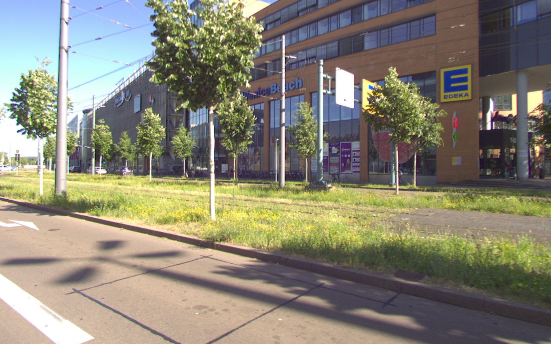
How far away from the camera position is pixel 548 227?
10439 mm

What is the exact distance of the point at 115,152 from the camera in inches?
2390

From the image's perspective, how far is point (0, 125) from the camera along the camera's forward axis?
2318 cm

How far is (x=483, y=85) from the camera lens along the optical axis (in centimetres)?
3802

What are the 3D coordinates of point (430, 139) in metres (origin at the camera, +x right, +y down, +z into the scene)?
(11.69, -2.42, 28.23)

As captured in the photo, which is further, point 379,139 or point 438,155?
point 379,139

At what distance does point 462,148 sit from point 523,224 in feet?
80.0

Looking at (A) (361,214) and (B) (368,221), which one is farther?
(A) (361,214)

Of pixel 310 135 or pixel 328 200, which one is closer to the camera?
pixel 328 200

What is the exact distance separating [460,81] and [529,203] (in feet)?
69.4

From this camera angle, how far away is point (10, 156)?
206ft

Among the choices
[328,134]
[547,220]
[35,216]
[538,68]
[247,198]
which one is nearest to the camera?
[35,216]

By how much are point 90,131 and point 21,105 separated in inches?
1159

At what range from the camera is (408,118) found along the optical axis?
17.2 m

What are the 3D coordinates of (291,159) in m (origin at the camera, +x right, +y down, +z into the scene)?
(1.98, -1.60, 47.11)

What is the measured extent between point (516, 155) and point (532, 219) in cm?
2967

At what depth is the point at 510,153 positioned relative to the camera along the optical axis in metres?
36.3

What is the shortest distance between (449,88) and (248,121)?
19.9 m

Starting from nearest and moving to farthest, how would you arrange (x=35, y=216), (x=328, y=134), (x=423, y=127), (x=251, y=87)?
1. (x=251, y=87)
2. (x=35, y=216)
3. (x=423, y=127)
4. (x=328, y=134)

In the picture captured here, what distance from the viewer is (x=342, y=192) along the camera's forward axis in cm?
1958

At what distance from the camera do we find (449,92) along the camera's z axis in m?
33.4

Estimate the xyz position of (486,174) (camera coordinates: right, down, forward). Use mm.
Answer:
(20585, 167, 37059)

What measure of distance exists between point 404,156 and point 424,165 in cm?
214
